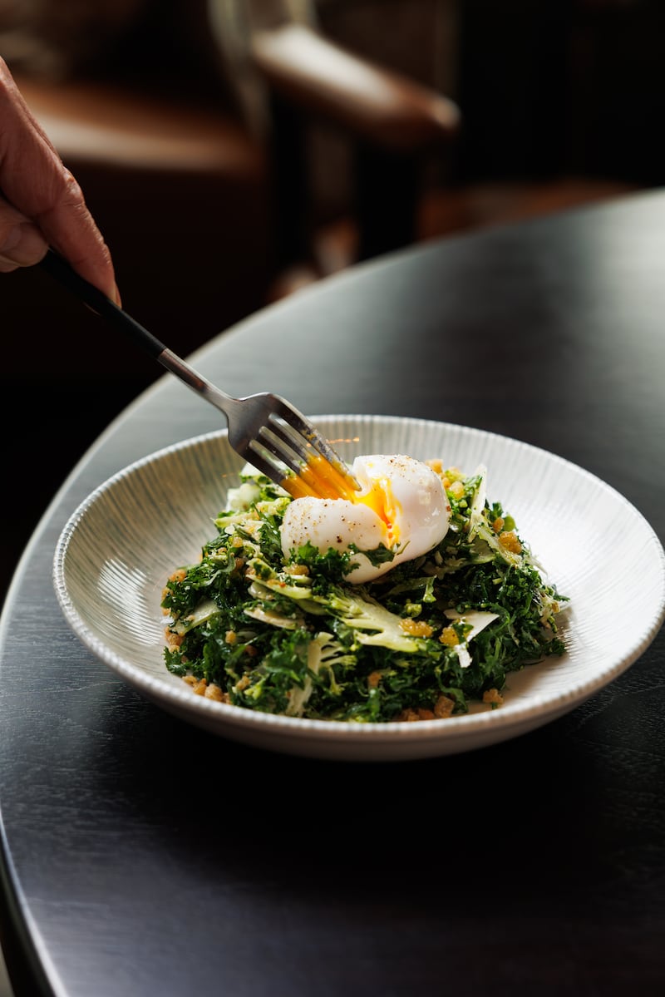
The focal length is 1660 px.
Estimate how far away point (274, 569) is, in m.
0.610
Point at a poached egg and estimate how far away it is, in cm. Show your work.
Position in the image: (373, 515)
Edges: (281, 540), (445, 496)
Size in pixels = √((445 − 281)² + (540 − 496)²) = 170 px
Real size ≈ 6.2 cm
Distance = focal length × real size / size in pixels = 1660 × 6.2 / 170 = 60.5 cm
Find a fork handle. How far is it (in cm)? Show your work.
Position in the image: (134, 329)
Edges: (44, 257), (229, 407)
Size in pixels = √((229 − 44)² + (407 − 257)²) = 238 px
Real size ≈ 9.3 cm
Distance = focal length × real size / size in pixels = 1660 × 9.3 / 238 = 64.9 cm
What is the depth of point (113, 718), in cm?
58.7
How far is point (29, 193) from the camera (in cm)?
64.1
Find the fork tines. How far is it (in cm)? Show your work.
Position in the image: (298, 455)
Edges: (263, 422), (350, 497)
Size in pixels = √((350 − 263)² + (497 − 422)²) = 115 px
Real size ≈ 4.5 cm
Distance = focal length × real size / size in pixels = 1660 × 4.5 / 115 = 65.0 cm
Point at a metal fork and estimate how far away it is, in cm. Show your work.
Position in the image: (245, 417)
Edges: (41, 261), (350, 495)
Size in pixels = √((350 − 41)² + (495 − 261)²) = 388 px
Real size ≈ 15.2 cm
Distance = focal length × real size / size in pixels = 1660 × 15.2 / 388 = 65.0 cm
